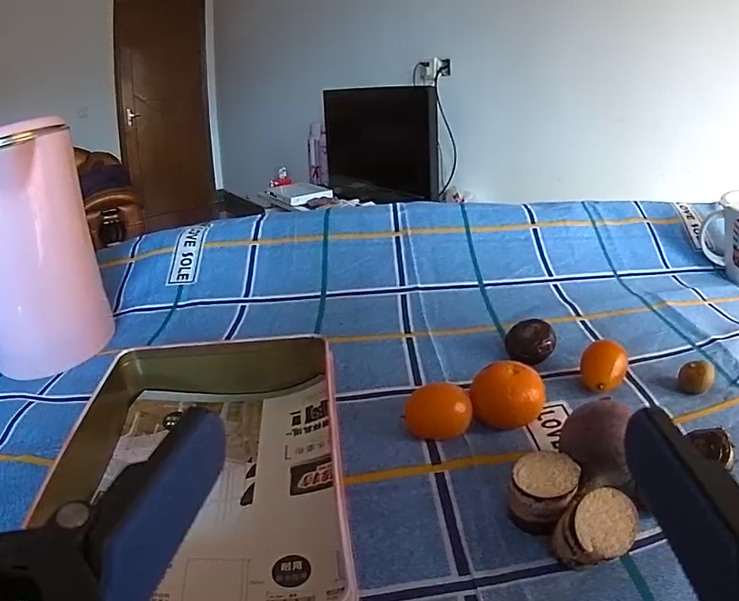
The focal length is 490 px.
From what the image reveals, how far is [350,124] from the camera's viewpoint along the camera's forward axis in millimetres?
2034

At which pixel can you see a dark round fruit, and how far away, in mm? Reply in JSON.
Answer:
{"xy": [529, 342], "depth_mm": 341}

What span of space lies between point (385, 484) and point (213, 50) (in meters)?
4.618

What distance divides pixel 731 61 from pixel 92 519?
4.582ft

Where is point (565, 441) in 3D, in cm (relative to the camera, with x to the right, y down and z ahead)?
(9.7, 7.3, 22.1)

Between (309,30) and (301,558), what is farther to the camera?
(309,30)

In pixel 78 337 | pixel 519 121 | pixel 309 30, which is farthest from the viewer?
pixel 309 30

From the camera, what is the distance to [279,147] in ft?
10.312

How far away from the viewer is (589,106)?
4.171 feet

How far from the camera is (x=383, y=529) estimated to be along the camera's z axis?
0.723 ft

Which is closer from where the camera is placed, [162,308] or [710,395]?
[710,395]

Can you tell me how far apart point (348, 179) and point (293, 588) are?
2.115m

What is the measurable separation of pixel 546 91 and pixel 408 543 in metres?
1.517

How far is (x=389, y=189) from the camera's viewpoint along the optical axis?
194.1 centimetres

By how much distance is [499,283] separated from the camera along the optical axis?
467mm

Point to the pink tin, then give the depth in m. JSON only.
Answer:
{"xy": [248, 365], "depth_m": 0.318}

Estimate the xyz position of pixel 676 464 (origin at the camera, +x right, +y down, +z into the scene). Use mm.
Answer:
(59, 33, 77)

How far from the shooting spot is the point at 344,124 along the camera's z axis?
6.838 ft

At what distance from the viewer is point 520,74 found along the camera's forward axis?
1438mm
